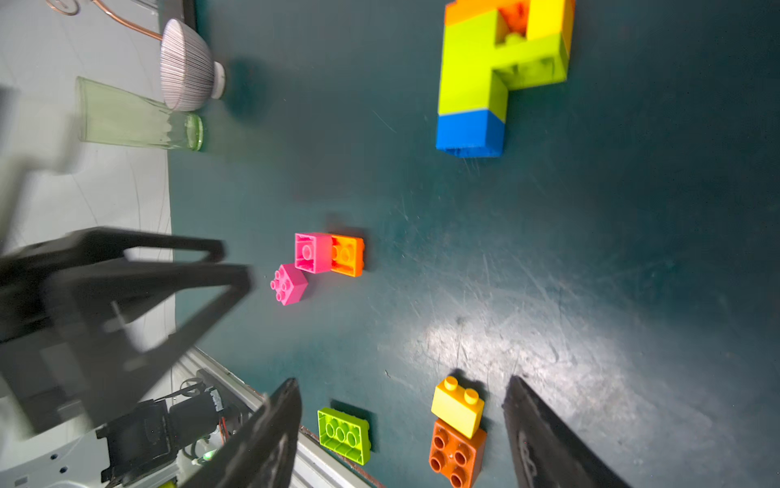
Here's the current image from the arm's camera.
What forward advance puts the fingertips level with the yellow brick seen at (x=459, y=405)? No need to be exact. Tell me briefly. About 2 inches.
how much do we translate the arm in the plane at right angles to the fingers to target the orange brick seen at (x=456, y=453)
No need to be exact. Tell me briefly. Just 1 inch to the right and 5 inches down.
In the wrist camera's image, what's the vertical gap between the yellow brick seen at (x=459, y=405) and the gripper's pointing direction? No need to be exact. Tell me briefly. About 4 inches down.
Ignoring left-right and up-down, how far ahead of the fingers along the gripper's pointing direction is the blue brick seen at (x=469, y=136)? No need to be exact. Tell me briefly. That'd be 4 inches.
Left or right of the claw is the yellow brick seen at (x=459, y=405)? Tell me briefly. Right!
